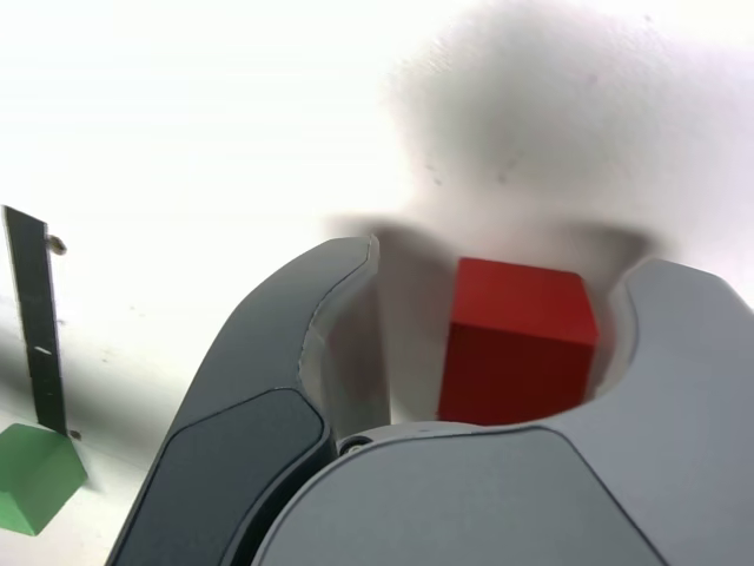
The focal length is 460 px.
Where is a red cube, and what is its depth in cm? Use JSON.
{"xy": [518, 342], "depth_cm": 12.0}
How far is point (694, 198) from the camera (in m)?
0.132
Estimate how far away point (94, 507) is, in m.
0.312
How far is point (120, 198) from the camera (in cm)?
17.7
